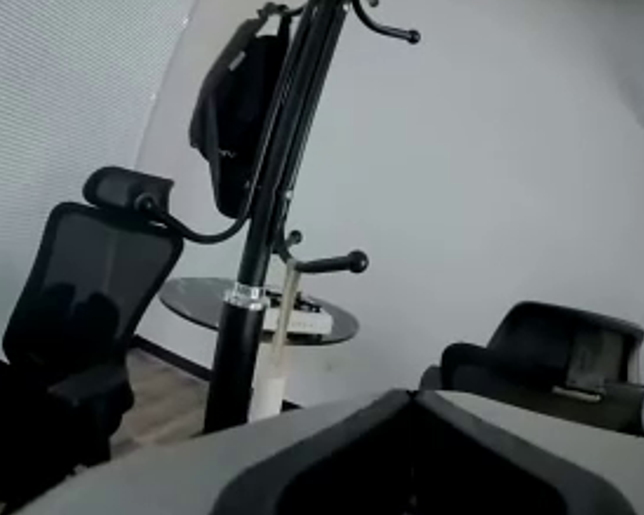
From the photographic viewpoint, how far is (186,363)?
7.479ft

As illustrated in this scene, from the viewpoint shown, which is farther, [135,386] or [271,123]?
[135,386]

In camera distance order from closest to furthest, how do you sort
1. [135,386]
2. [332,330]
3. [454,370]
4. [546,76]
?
[454,370], [332,330], [546,76], [135,386]

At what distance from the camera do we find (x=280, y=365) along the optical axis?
15.50 inches

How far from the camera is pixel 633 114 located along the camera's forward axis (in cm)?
126.0

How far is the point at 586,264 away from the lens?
4.542 ft

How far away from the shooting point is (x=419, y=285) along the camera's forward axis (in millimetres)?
1703

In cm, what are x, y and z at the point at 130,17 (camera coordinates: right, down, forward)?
(-109.4, -123.0, 162.1)

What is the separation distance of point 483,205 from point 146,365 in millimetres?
2203

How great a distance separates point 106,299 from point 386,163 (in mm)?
1375

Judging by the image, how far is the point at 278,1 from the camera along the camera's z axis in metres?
2.046

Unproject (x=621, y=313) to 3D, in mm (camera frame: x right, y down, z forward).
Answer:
(1406, 316, 1317)

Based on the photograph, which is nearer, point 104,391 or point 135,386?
point 104,391

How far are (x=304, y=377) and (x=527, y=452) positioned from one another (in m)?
1.991

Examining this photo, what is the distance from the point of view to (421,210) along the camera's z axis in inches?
67.07

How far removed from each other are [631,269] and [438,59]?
1510 millimetres

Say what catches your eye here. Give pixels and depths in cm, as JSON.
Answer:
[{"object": "black backpack", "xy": [243, 118], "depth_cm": 49.9}]

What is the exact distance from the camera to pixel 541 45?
1445 millimetres
